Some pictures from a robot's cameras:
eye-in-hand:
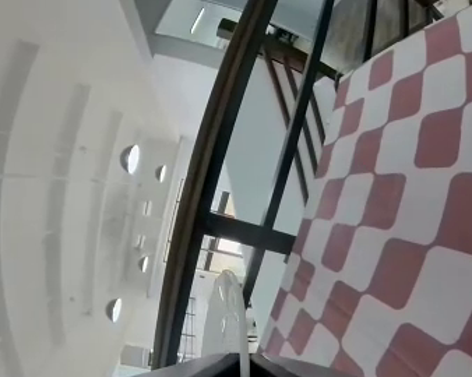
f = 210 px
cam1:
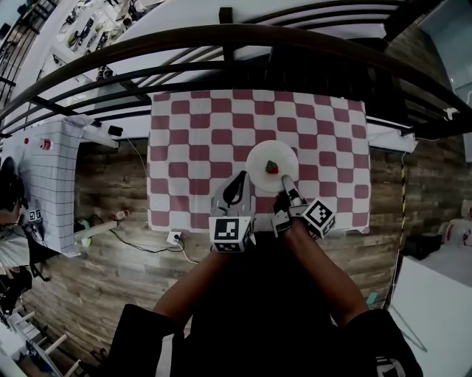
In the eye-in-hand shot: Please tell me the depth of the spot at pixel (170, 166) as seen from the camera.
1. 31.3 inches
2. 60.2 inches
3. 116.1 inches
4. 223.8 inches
4.
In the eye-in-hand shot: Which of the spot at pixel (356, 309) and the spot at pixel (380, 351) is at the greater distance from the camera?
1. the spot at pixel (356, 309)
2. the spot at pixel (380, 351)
1.
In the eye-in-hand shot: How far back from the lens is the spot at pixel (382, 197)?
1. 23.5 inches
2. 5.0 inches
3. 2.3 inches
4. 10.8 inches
4.
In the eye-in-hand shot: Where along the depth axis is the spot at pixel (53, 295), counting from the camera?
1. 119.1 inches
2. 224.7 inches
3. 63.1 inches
1.
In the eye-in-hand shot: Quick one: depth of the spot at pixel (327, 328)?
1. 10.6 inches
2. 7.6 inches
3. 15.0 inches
1.
